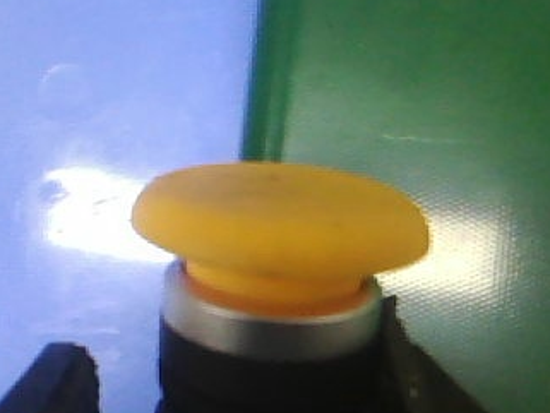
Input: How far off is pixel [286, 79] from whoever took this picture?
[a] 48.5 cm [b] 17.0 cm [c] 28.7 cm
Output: b
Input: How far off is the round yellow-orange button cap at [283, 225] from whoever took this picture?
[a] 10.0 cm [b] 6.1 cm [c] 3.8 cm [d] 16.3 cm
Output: a
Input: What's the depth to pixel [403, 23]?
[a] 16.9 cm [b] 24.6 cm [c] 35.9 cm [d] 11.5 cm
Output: a
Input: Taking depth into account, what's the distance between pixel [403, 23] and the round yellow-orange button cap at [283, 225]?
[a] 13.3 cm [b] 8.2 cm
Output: b
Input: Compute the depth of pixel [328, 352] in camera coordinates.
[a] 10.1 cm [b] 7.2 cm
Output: a
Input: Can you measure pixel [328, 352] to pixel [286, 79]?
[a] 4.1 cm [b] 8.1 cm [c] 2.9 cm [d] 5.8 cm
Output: b
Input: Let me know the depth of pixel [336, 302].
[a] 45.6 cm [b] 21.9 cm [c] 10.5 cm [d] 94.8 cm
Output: c
